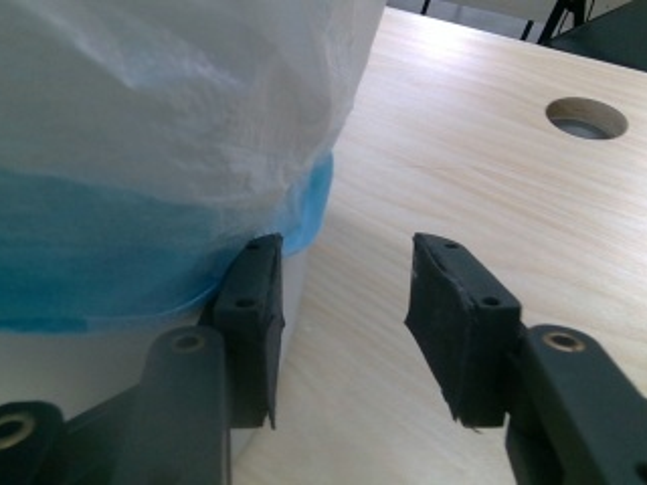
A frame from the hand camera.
I'm wondering how far the spot at pixel (338, 358) is from the spot at pixel (482, 215). Measure in cm. Tell me briefly.
About 11.4 cm apart.
farther from camera: the spot at pixel (593, 435) or the spot at pixel (33, 397)? Answer in a sentence.
That's the spot at pixel (33, 397).
Say which is more distant from the camera: the spot at pixel (429, 168) or the spot at pixel (338, 358). Answer in a sentence.
My answer is the spot at pixel (429, 168).
Distance between the spot at pixel (292, 413) and the spot at pixel (429, 168) please
Measure in cm. Tell me briefly.
16.4 cm or so.
